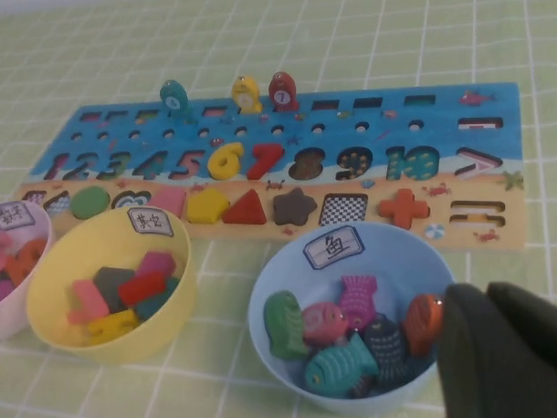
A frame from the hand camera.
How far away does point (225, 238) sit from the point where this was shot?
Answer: 0.438 m
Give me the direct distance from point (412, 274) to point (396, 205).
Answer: 0.074 m
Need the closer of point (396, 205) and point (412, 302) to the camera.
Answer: point (412, 302)
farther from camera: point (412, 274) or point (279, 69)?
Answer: point (279, 69)
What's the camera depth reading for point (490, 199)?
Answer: 0.396 m
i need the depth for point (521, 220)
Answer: 0.377 m
